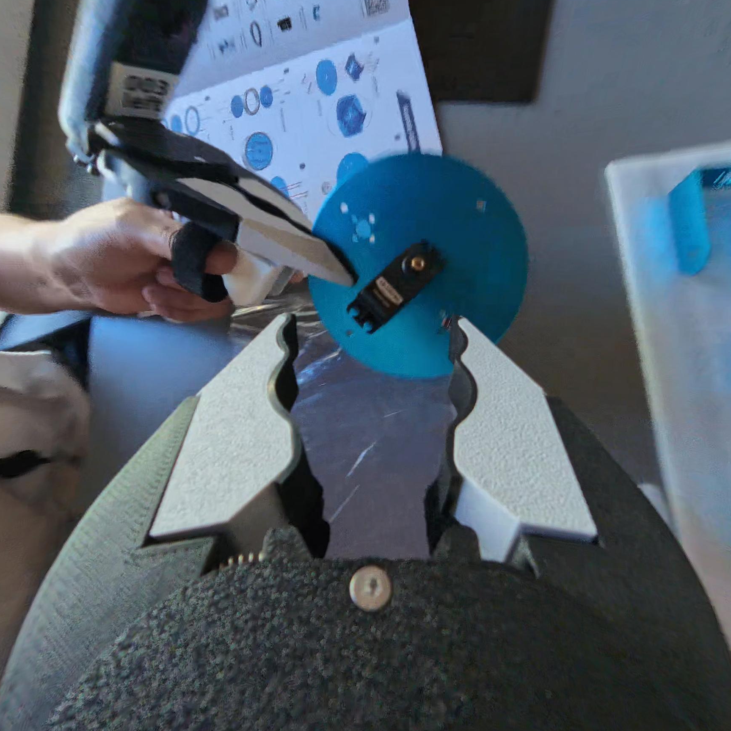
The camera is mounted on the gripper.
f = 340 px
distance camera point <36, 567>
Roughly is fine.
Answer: 31 cm or so.
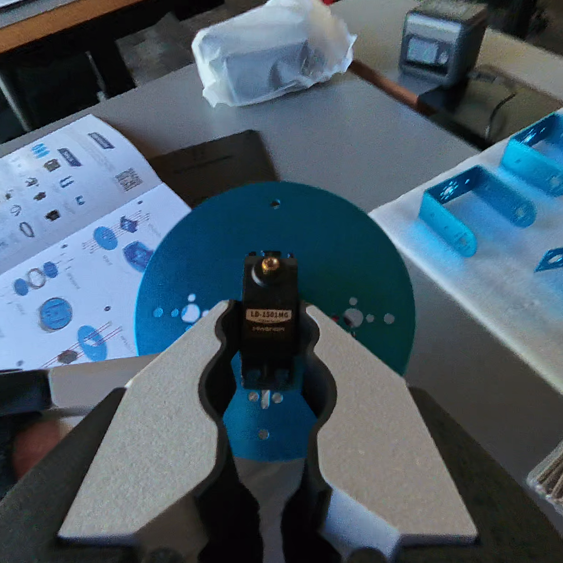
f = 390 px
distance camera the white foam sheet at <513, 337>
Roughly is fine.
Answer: 27 cm or so.
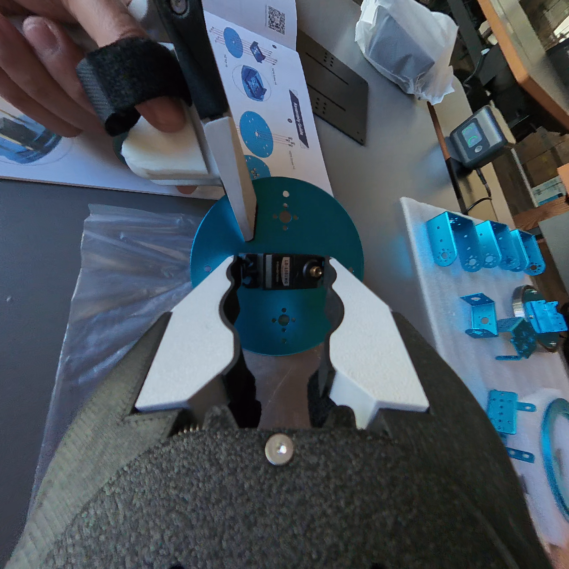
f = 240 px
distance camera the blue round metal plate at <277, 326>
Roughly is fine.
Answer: 16 cm or so.
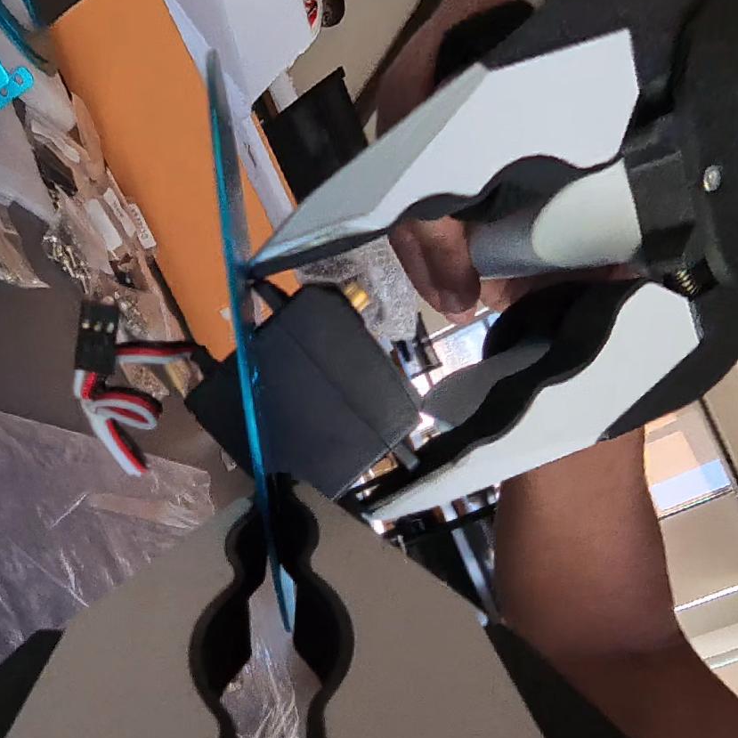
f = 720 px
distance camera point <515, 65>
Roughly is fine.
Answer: 18 cm or so.
